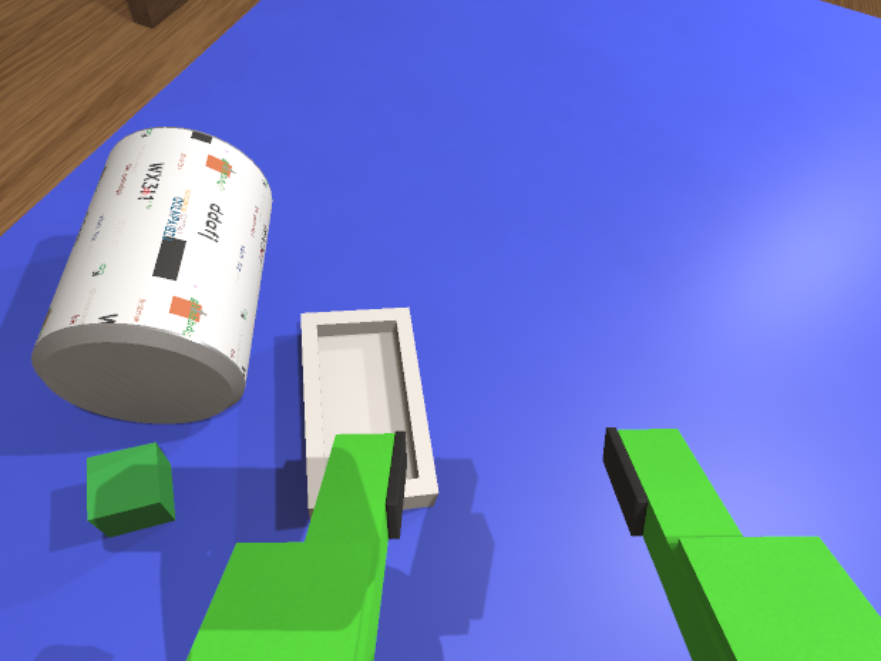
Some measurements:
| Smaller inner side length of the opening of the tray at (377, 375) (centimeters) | 3.7 |
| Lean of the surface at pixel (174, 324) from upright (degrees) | 61 |
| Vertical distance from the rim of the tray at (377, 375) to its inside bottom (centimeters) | 1.0 |
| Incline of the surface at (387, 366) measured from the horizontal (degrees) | 0 |
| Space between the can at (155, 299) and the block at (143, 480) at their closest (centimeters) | 1.6 |
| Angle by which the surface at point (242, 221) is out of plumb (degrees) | 33 |
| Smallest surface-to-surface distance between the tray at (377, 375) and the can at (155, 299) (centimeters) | 2.0 |
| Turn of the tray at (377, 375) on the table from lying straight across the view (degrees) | 81 |
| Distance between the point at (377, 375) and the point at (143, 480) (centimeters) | 10.4 |
